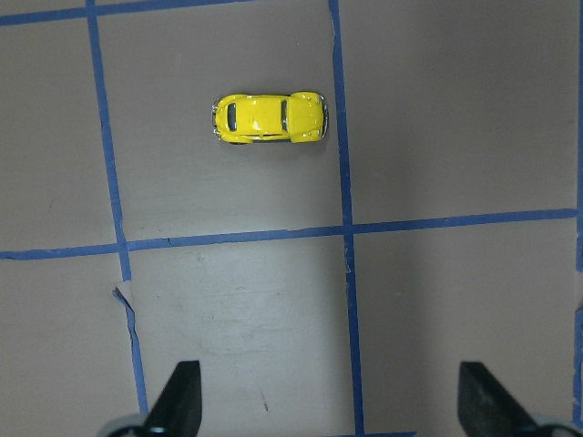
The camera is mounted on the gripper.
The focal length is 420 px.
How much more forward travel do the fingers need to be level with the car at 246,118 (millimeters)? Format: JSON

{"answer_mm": 254}

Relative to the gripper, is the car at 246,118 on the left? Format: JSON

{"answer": true}

